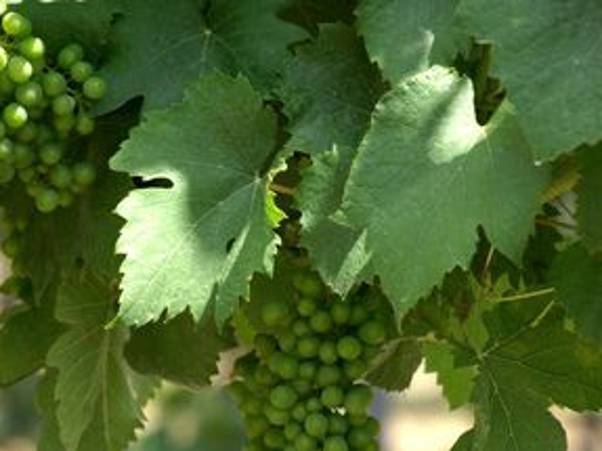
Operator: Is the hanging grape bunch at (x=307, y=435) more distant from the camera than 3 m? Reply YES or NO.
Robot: NO
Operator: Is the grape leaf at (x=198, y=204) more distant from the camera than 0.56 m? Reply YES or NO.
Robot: YES
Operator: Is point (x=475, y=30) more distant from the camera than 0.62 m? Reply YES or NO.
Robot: YES
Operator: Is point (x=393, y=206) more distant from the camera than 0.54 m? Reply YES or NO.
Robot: YES
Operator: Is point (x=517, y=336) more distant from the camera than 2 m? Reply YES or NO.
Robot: NO
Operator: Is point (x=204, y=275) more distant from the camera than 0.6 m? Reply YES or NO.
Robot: YES
